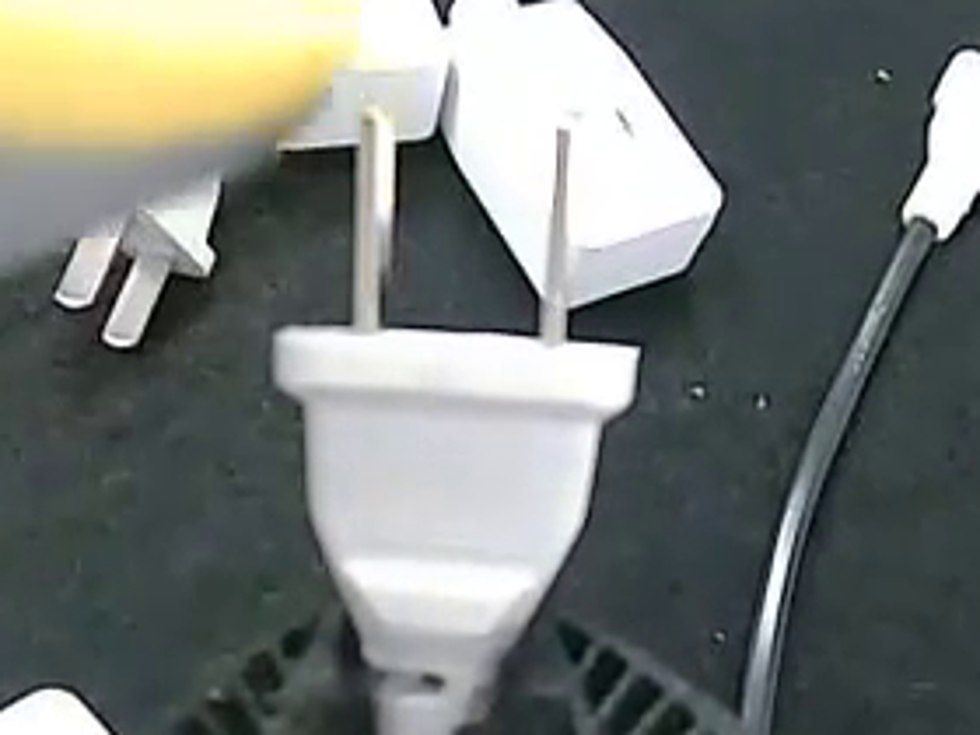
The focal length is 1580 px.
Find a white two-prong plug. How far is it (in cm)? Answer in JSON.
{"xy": [449, 442], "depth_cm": 10.6}
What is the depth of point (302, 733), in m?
0.109
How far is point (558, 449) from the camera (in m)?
0.106
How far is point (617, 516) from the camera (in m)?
0.238
